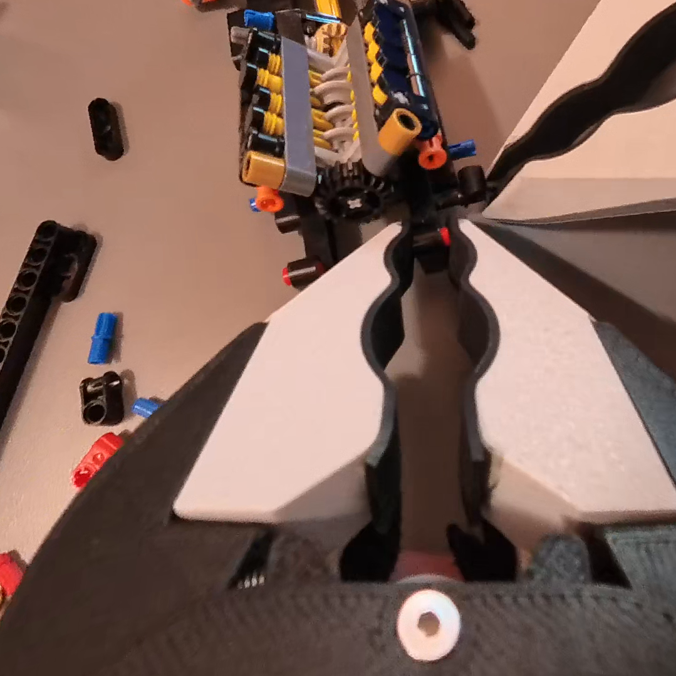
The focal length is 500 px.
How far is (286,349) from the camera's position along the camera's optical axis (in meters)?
0.092

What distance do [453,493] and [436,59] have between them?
14.3 centimetres

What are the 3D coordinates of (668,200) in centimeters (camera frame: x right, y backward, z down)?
(7.3, -9.7, -3.0)

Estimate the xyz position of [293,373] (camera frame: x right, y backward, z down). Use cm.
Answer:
(-0.6, -8.7, 0.5)

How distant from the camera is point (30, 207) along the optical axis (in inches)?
7.47

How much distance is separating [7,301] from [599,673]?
0.602 feet

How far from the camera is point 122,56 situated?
192 millimetres

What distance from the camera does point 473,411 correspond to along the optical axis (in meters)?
0.076

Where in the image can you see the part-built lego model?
[326,39]

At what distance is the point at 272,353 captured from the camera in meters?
0.092

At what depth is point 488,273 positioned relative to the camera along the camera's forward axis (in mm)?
103

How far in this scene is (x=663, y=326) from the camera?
0.136 metres

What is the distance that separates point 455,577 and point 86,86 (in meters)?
0.205

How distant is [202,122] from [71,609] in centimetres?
15.8

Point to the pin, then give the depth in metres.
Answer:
(470, 179), 0.136 metres

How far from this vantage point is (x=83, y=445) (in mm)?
172
